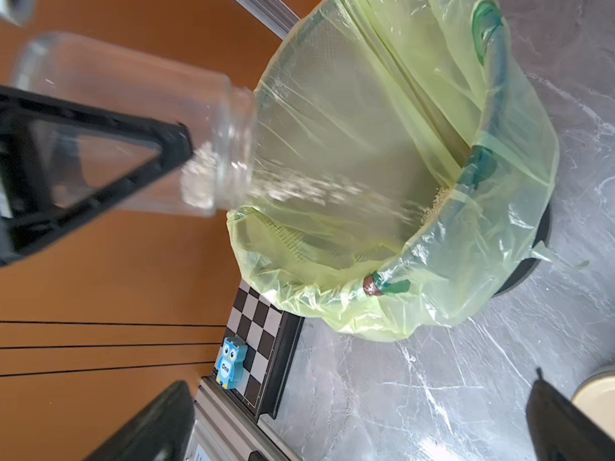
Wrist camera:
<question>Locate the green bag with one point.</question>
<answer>461,278</answer>
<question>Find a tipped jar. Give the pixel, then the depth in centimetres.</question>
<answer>151,87, 19.3 cm</answer>
